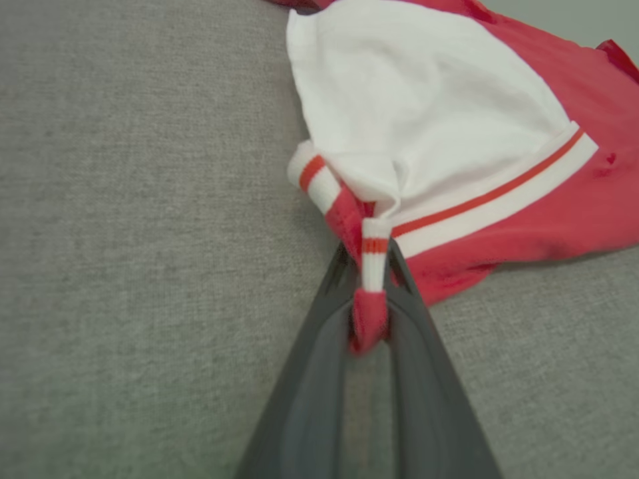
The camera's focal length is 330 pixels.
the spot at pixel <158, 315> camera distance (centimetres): 9
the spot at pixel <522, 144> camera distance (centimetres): 13
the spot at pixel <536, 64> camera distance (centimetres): 20
